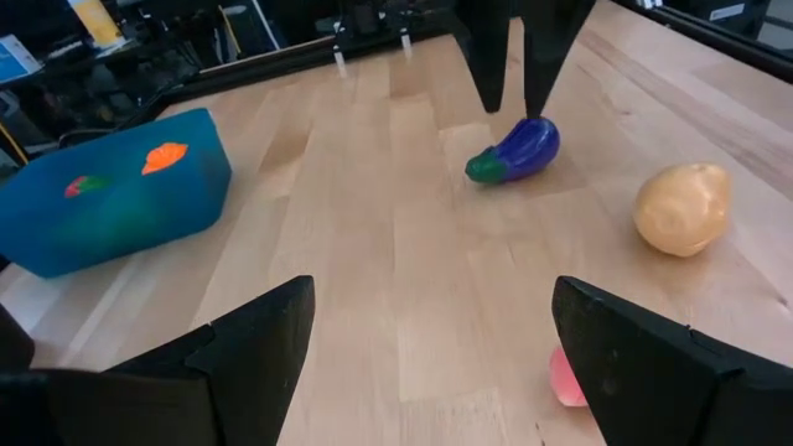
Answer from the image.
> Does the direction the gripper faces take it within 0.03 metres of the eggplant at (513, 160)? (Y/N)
N.
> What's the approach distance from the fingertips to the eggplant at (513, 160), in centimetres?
About 18.7 centimetres.
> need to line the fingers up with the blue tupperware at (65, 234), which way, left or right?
Left.
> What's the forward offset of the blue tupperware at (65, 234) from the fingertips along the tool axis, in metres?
About 0.200 metres.
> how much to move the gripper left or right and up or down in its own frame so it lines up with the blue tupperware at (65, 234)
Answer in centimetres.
Left 28.1 centimetres / down 5.9 centimetres.
